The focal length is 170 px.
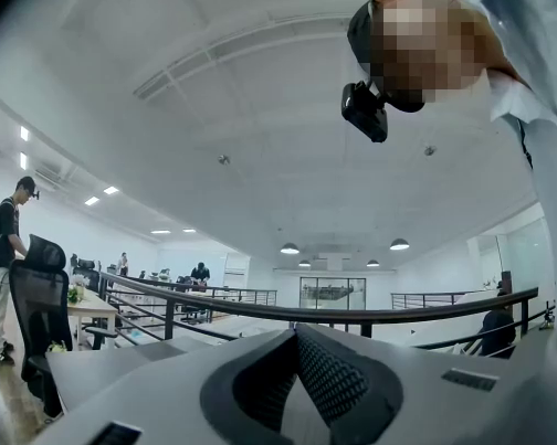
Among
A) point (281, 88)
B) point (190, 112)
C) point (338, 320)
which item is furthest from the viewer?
point (190, 112)

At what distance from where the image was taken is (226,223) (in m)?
4.364

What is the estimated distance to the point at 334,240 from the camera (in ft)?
21.024

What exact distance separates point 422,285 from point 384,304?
173.1cm

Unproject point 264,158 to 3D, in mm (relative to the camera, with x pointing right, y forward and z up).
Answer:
(-299, 3427, 1330)

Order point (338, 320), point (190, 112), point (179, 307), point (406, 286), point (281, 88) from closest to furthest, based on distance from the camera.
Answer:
point (338, 320)
point (281, 88)
point (190, 112)
point (179, 307)
point (406, 286)

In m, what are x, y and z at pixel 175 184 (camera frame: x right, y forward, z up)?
(-1.904, 2.900, 0.719)

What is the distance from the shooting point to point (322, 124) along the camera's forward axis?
8.278ft

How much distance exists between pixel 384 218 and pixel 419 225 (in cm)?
129.4

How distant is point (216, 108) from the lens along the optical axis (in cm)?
241.9

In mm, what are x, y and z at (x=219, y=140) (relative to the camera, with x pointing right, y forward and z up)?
(-1139, 3054, 1567)

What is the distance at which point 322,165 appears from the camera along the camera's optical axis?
11.136ft

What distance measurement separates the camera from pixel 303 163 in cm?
345.4

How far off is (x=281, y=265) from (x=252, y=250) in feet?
4.999

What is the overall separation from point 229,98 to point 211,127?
69.3 cm

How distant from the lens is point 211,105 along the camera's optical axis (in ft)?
7.717

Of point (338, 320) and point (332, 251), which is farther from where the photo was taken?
point (332, 251)

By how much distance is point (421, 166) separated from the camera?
274.2 cm

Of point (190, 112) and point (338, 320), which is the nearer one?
point (338, 320)

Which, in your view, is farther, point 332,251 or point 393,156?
point 332,251

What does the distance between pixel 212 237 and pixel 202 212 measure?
732mm

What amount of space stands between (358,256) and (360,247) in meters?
0.420

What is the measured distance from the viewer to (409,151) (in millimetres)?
2556
